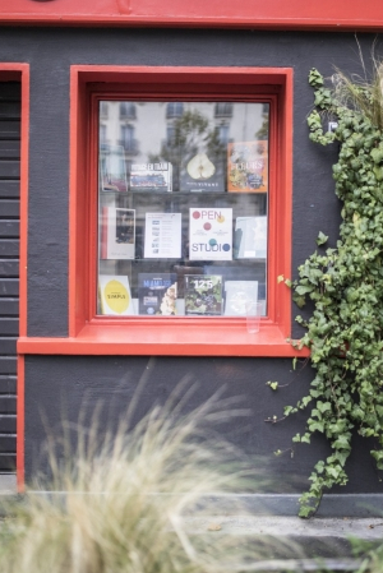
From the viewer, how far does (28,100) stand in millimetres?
4908

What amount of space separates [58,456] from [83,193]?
2011 millimetres

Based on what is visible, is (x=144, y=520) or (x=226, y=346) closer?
(x=144, y=520)

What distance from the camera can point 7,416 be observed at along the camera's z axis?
5356 millimetres

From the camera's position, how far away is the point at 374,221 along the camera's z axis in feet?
15.1

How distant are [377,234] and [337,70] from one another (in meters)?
1.30

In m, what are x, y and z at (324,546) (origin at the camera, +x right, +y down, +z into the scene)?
(0.91, 1.76, 4.49)

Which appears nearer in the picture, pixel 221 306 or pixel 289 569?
pixel 289 569

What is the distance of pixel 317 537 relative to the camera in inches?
178

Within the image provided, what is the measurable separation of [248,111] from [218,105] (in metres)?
0.25

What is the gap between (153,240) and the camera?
537cm

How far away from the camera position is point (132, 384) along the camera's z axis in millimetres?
4924

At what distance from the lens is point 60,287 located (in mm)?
4968

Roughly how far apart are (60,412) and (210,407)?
3.65 feet

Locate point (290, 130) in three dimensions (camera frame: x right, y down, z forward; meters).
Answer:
(0.74, -1.17, 4.87)

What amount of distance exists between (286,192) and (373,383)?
1.54 meters

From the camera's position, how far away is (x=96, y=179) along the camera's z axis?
530 centimetres

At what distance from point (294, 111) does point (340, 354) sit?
1833 mm

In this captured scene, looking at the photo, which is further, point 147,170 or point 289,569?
point 147,170

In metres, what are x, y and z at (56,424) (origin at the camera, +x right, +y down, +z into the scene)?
(-1.01, 1.03, 4.97)

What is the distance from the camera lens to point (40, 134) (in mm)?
4923
